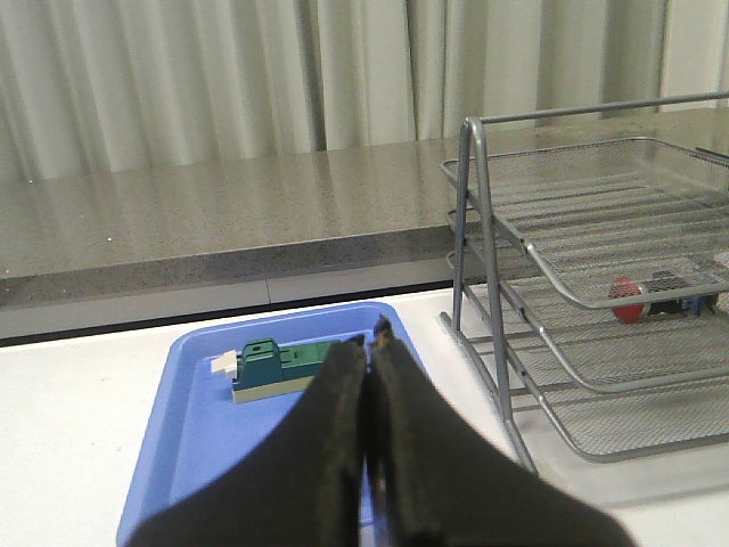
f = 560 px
Next: pixel <574, 213> or pixel <332, 227>, which is closer to the camera?
pixel <574, 213>
Of pixel <415, 471> and pixel <325, 237>, which sits deeper in the scene?
I'd go with pixel <325, 237>.
How much distance separates the camera from pixel <317, 218>?
I'd say 0.820 m.
What's the depth to pixel <99, 398>?
I'd estimate 0.600 m.
Report the point-to-point distance between pixel <317, 218> and pixel <415, 471>.
roughly 0.758 m
Give the depth of pixel <355, 222> relative to the camera.
The depth is 0.783 m.
